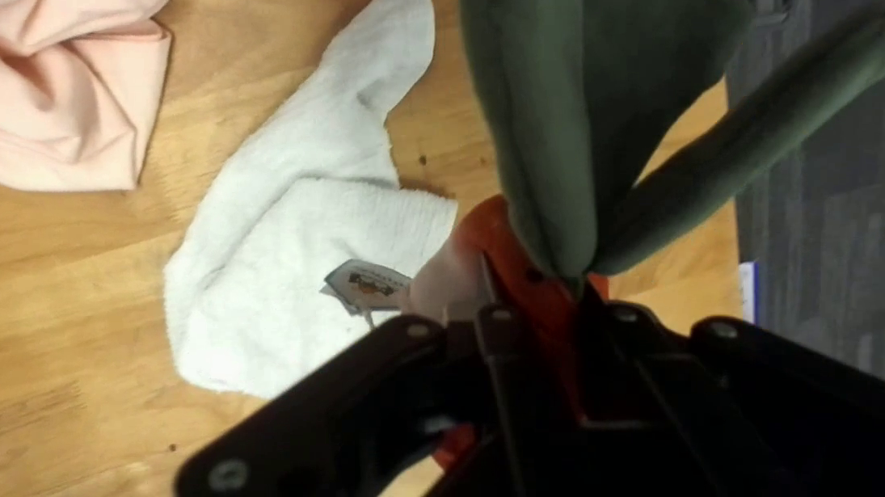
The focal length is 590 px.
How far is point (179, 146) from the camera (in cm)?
36.8
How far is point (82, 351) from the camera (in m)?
0.392
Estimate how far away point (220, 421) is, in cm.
42.5
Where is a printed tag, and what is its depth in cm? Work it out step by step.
Pixel: (369, 283)
Opposite edges: (357, 311), (373, 263)
Span in pixels = sqrt((373 - 357)^2 + (311 - 263)^2) = 51 px
Actual span ≈ 3.2 cm
Depth = focal length * actual span / span in pixels = 590 * 3.2 / 51 = 37.0 cm
